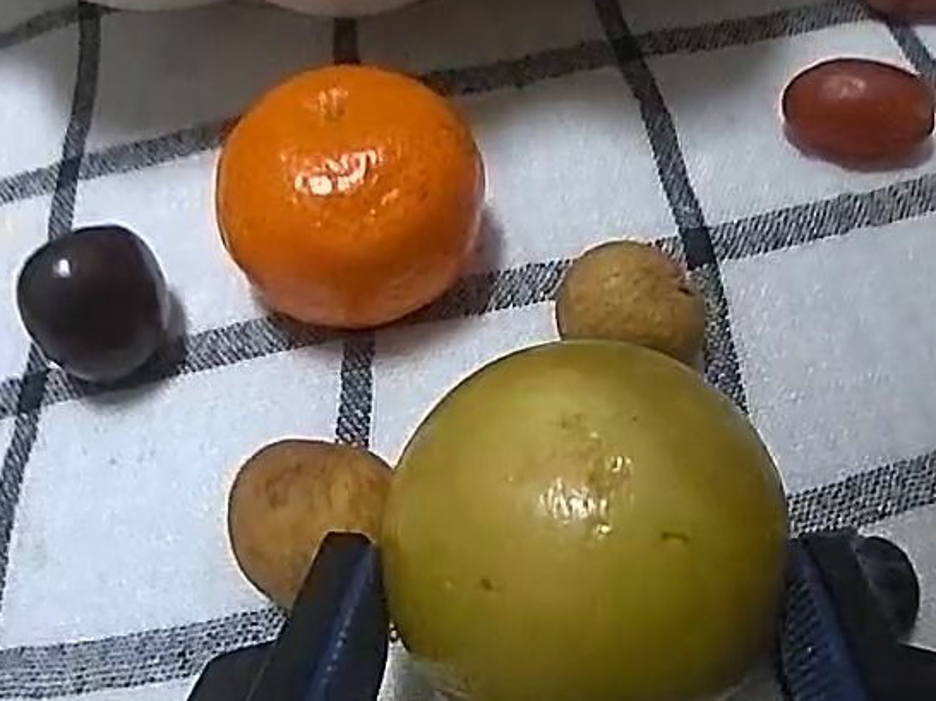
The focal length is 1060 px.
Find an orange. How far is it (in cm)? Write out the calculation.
Pixel: (352, 173)
Opposite edges: (215, 196), (482, 196)
Apparent span = 482 − 215 = 267 px
Actual span ≈ 4.2 cm
Depth = focal length × actual span ÷ apparent span = 1060 × 4.2 ÷ 267 = 16.7 cm
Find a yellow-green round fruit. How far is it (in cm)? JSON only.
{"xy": [580, 545], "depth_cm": 10.1}
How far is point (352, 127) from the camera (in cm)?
15.8
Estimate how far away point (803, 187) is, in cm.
19.3
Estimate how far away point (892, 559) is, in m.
0.142
